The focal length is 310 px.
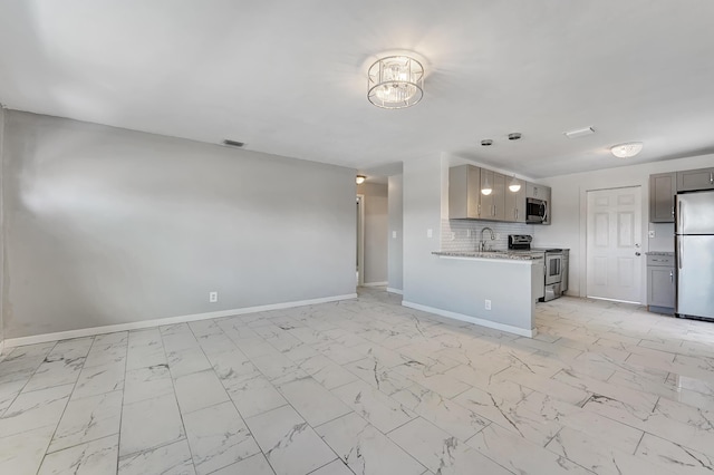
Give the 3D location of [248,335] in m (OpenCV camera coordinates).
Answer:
(-1.25, 1.12, 3.58)

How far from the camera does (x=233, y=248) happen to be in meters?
4.46

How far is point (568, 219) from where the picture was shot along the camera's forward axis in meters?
6.19

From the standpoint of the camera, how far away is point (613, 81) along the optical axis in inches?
96.5

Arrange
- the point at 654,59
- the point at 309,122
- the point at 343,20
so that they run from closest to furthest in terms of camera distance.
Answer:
the point at 343,20
the point at 654,59
the point at 309,122

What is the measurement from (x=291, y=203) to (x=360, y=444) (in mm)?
3825

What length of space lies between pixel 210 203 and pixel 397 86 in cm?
311

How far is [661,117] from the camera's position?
318cm

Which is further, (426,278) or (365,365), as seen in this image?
(426,278)

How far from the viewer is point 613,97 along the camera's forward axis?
272cm

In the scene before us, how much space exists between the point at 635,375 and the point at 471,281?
1824mm

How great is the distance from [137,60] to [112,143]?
6.20 ft

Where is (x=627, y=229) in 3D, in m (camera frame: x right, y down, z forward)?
(4.73, -0.15, 5.46)

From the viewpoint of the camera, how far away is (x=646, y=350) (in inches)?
125

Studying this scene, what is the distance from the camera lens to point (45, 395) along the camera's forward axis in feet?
7.39

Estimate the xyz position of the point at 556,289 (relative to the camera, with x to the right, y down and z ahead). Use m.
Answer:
(3.65, 0.95, 5.73)

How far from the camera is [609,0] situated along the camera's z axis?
1.62 m

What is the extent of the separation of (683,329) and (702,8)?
396 centimetres

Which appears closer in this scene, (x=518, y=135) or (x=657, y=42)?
(x=657, y=42)

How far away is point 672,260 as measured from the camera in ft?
15.2

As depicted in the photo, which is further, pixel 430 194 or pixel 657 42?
pixel 430 194

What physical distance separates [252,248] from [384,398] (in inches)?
123

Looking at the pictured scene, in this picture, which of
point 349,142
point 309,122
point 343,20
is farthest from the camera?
point 349,142
